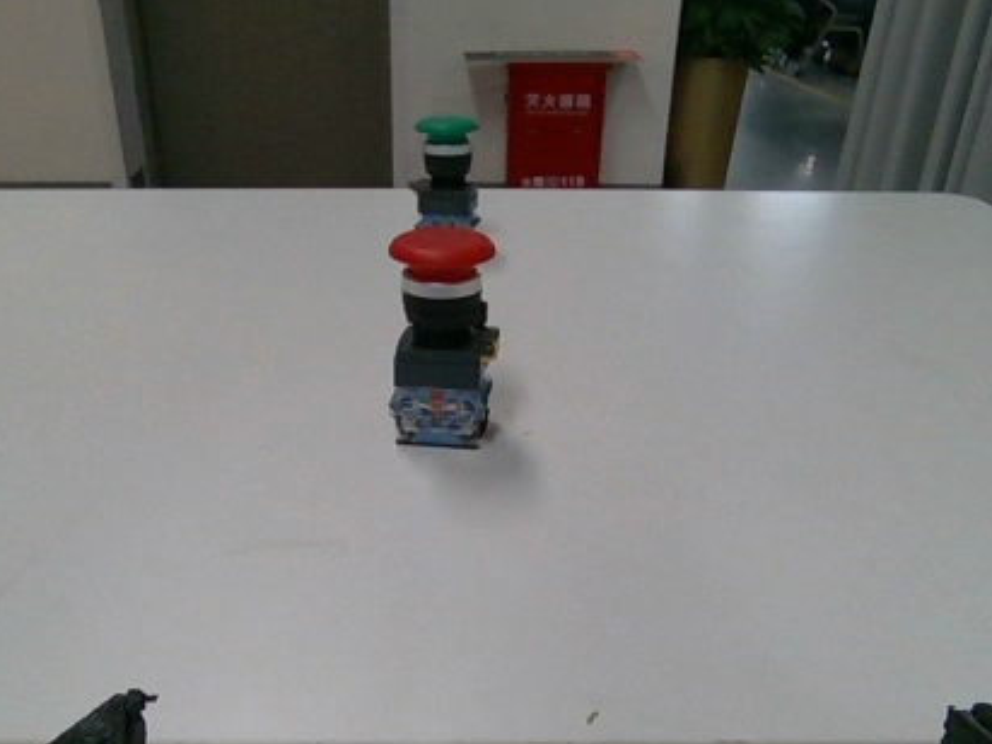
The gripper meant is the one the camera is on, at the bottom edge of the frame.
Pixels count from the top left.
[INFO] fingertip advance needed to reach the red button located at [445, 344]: 9.9 inches
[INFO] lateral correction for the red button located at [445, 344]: left
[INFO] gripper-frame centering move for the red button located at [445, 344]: 0.5 inches to the left, 2.0 inches down
